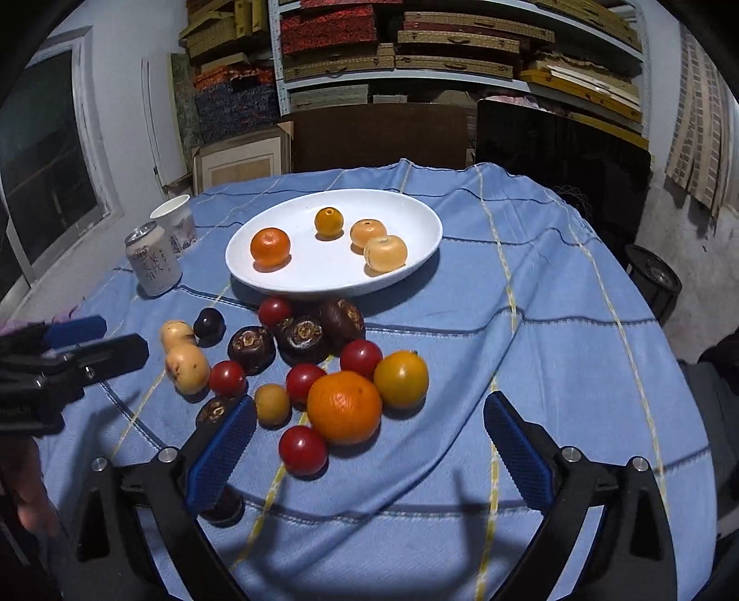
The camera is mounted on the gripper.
### How far should the jaws open to grab the large orange mandarin at column 345, row 403, in cm?
4.4 cm

### quick check: the pale yellow fruit at column 185, row 364 or the red tomato at column 304, row 453 closer to cam?
the red tomato

### In three-dimensional space, how far apart are the red tomato at column 304, row 453 and the white plate at column 322, row 268, in cm?
20.7 cm

